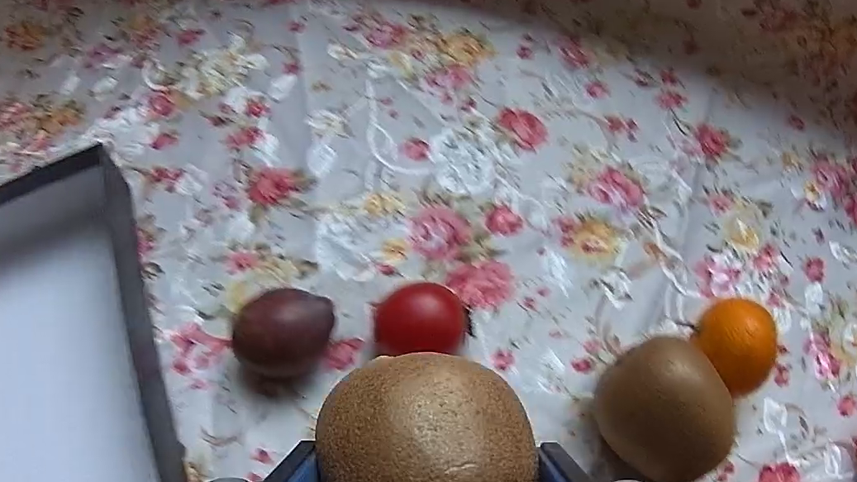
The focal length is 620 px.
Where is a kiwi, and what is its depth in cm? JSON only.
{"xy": [426, 455], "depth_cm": 12.1}
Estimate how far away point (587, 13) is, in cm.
33.1
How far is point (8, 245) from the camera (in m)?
0.24
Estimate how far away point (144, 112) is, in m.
0.29
